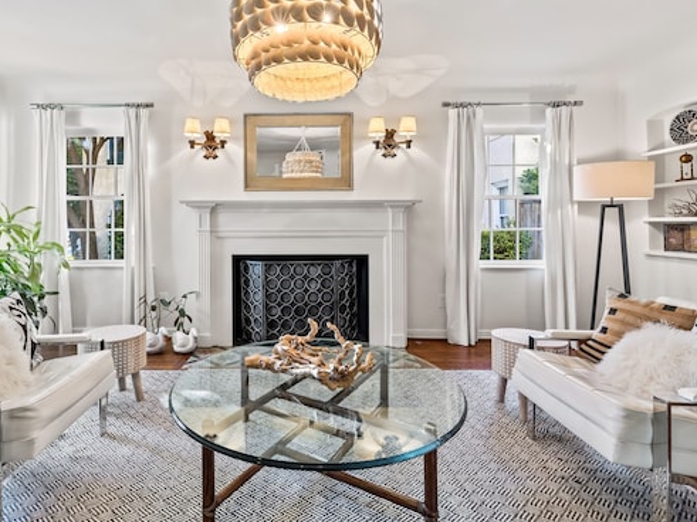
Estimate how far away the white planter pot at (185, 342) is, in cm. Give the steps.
Opposite edges: (170, 339), (197, 339)
Real span ≈ 24.2 cm
Apparent span = 197 − 170 = 27 px
Focal length ≈ 400 px
Distance from the camera = focal length × real span ÷ apparent span = 400 × 24.2 ÷ 27 = 358.5 cm
